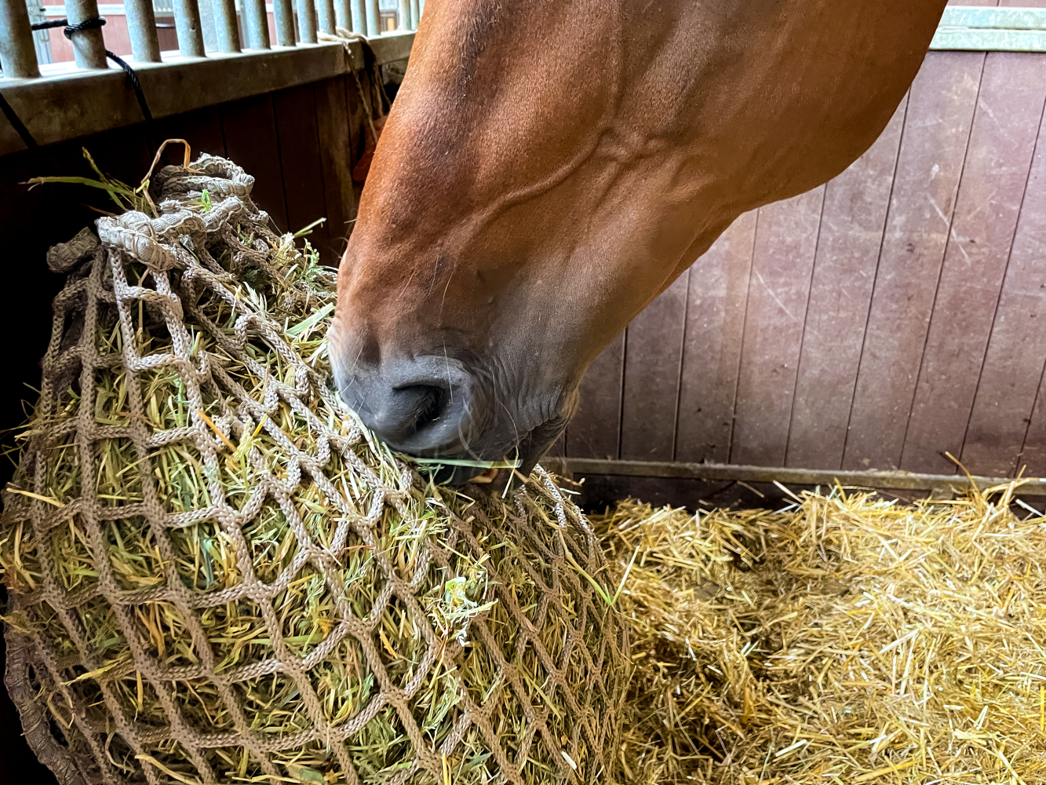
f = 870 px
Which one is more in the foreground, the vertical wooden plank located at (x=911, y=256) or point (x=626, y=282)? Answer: Point (x=626, y=282)
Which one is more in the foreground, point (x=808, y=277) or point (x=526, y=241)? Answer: Point (x=526, y=241)
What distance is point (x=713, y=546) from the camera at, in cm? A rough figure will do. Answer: 262 cm
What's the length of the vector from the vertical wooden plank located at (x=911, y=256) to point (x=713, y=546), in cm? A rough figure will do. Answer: 101 cm
